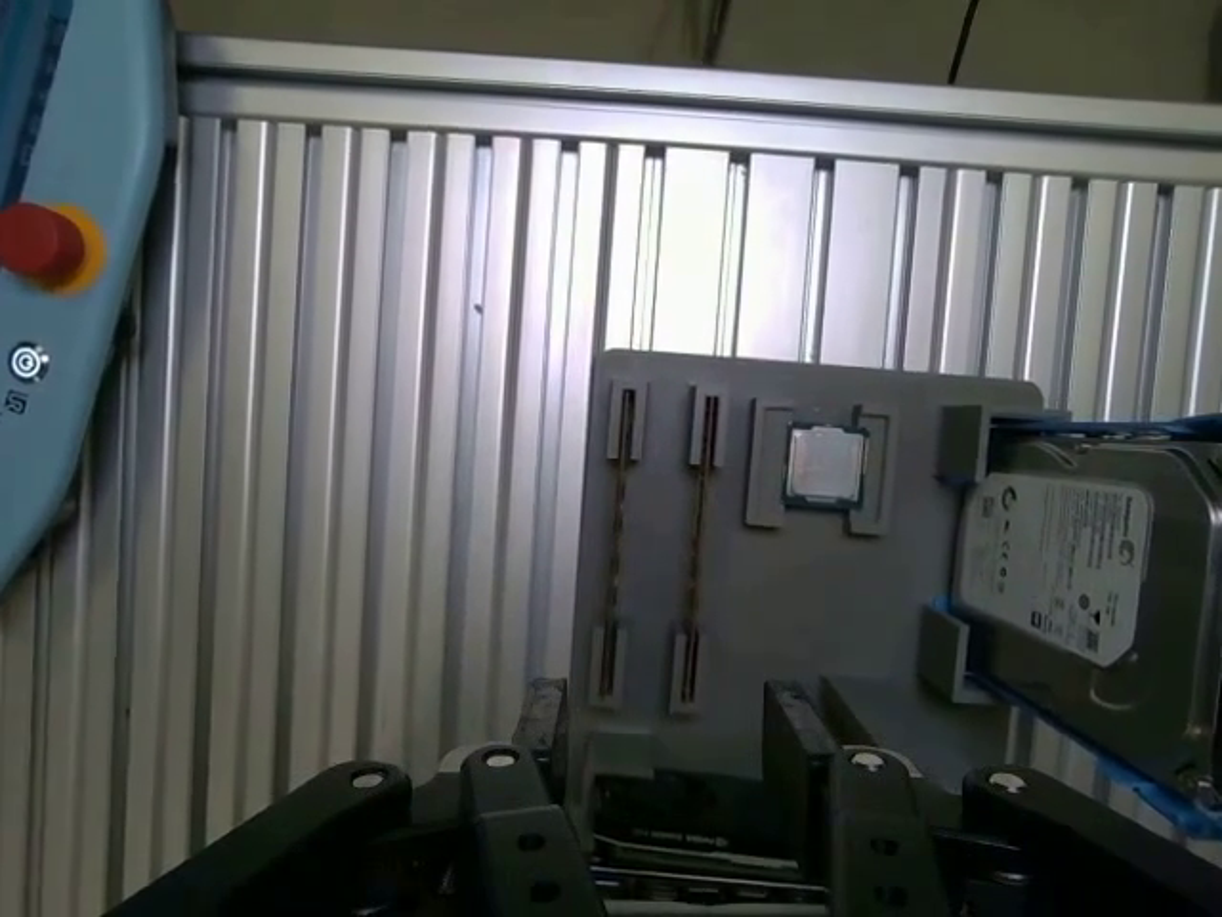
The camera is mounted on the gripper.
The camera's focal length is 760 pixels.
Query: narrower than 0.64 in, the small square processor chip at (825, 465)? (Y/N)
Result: N
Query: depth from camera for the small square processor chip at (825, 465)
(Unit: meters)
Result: About 0.331 m
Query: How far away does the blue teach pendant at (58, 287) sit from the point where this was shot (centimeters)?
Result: About 30.8 cm
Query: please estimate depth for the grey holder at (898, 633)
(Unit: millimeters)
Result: About 346 mm
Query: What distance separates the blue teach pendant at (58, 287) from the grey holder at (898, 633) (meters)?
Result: About 0.392 m
